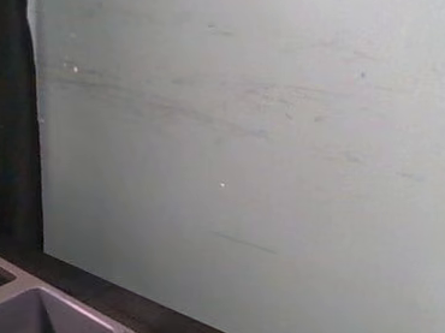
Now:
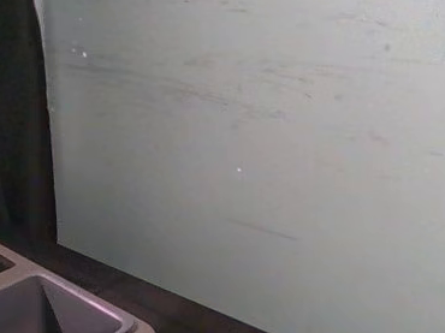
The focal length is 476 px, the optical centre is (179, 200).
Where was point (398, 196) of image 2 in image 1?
[372, 214]
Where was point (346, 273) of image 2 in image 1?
[323, 286]
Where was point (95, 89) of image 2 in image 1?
[85, 103]
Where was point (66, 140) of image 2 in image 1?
[55, 151]
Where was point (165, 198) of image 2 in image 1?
[150, 211]
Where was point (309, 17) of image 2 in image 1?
[291, 43]
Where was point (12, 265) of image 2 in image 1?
[14, 278]
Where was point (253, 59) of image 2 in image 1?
[237, 80]
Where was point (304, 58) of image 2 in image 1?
[286, 81]
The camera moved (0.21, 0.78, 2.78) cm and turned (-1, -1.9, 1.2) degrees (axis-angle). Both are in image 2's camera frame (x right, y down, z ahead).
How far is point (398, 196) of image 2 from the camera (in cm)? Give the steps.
Same point in image 1: (372, 214)
Lens distortion: small
With the camera's turn undone = (372, 214) rotated by (1, 1.9, -1.2) degrees = (391, 202)
Shift in x = 391 − 398 = -7 px, too small to triangulate
Depth ≈ 64.8 cm
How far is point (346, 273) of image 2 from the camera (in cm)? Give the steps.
Same point in image 1: (323, 286)
Lens distortion: small
With the camera's turn undone = (323, 286) rotated by (1, 1.9, -1.2) degrees = (342, 275)
Shift in x = 342 − 346 = -4 px, too small to triangulate
Depth ≈ 72.3 cm
